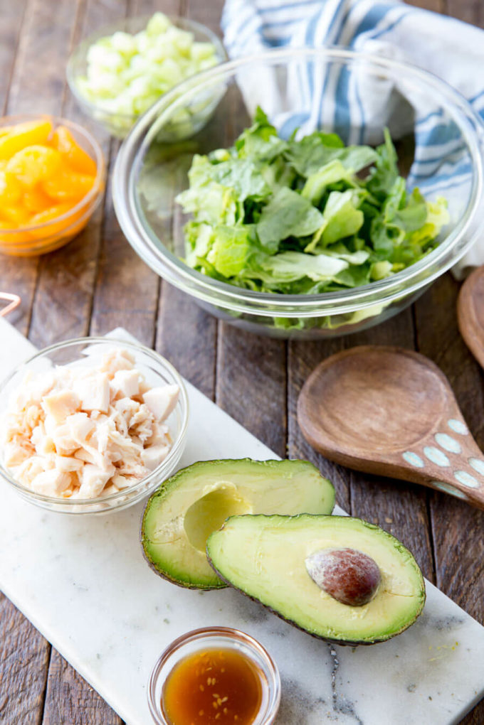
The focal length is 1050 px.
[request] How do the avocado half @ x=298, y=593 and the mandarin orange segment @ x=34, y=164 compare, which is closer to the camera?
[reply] It looks like the avocado half is nearer.
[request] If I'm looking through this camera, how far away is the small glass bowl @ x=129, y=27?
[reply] Roughly 79.5 cm.
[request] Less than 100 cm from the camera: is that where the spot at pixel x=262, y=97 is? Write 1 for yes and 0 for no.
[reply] 1
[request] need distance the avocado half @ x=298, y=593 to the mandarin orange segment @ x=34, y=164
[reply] ~32.4 cm
